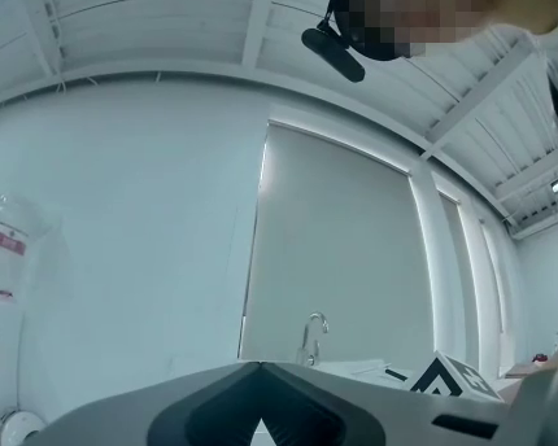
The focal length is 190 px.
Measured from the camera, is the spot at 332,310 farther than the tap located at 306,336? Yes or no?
yes
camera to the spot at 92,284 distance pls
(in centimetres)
60 centimetres
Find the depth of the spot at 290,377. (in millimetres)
76 millimetres
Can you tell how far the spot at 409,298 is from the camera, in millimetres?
1259 millimetres
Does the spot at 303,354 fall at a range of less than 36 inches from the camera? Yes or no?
yes
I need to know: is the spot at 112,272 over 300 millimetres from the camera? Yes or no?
yes
